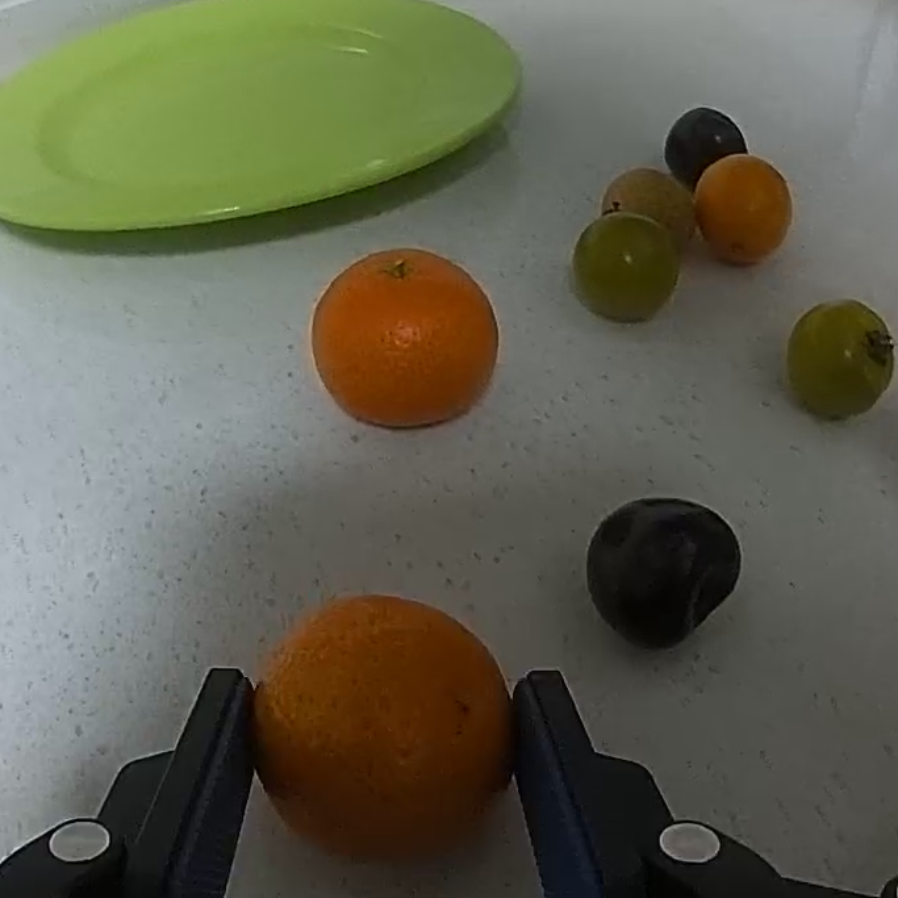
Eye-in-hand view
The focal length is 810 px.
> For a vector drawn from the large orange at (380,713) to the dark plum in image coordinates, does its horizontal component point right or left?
Right
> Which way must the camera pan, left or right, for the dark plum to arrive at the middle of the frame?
Right
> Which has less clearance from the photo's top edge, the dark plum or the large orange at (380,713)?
The dark plum
